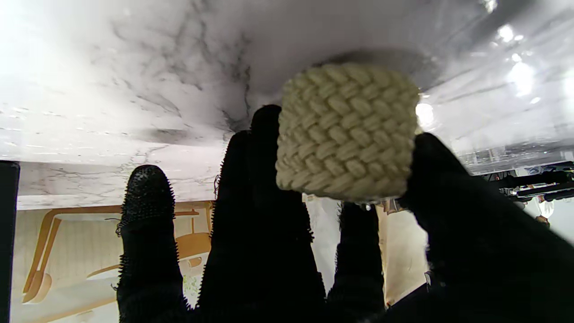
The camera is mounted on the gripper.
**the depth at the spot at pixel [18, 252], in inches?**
15.8

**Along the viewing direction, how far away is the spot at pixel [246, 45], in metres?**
0.062

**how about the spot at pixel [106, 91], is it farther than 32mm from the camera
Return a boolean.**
true

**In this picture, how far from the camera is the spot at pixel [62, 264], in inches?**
17.2

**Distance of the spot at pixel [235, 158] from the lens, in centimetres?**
8.9

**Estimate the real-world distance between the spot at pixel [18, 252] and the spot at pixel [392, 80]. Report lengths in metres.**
0.602

